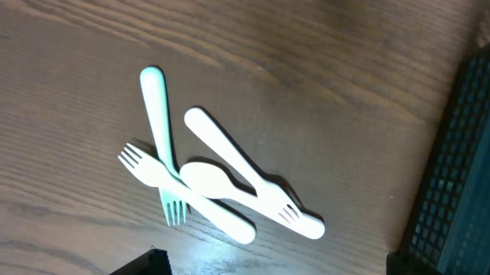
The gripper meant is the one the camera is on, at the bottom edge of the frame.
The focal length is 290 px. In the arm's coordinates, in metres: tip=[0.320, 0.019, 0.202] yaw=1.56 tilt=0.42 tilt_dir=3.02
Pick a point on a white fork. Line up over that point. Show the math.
White fork: at (148, 169)
Going straight down, the gripper lands at: (264, 187)
Offset right in the image ≈ -0.115 m
Offset up in the image ≈ 0.018 m
Image right, in the arm's axes = (cos(yaw), sin(yaw)) = (cos(1.56), sin(1.56)) = (0.011, 1.000)
Image up, in the arm's axes = (-sin(yaw), cos(yaw)) = (-1.000, 0.011)
Move = offset right × image right + offset up × image up = -0.115 × (0.011, 1.000) + 0.018 × (-1.000, 0.011) = (-0.019, -0.115) m
Target = tip + move = (0.320, 0.019) + (-0.019, -0.115) = (0.301, -0.096) m
Length of the move = √((-0.019)² + (-0.115)²) = 0.117 m
Lined up before moving (within 0.02 m)? 0.117 ≥ 0.02, so no
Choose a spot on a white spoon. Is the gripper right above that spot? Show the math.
White spoon: at (204, 176)
Going straight down, the gripper lands at: (264, 187)
Offset right in the image ≈ -0.061 m
Offset up in the image ≈ 0.010 m
Image right, in the arm's axes = (cos(yaw), sin(yaw)) = (cos(1.56), sin(1.56)) = (0.011, 1.000)
Image up, in the arm's axes = (-sin(yaw), cos(yaw)) = (-1.000, 0.011)
Move = offset right × image right + offset up × image up = -0.061 × (0.011, 1.000) + 0.010 × (-1.000, 0.011) = (-0.011, -0.061) m
Target = tip + move = (0.320, 0.019) + (-0.011, -0.061) = (0.309, -0.042) m
Length of the move = √((-0.011)² + (-0.061)²) = 0.062 m
Lined up (within 0.02 m)? 0.062 ≥ 0.02, so no
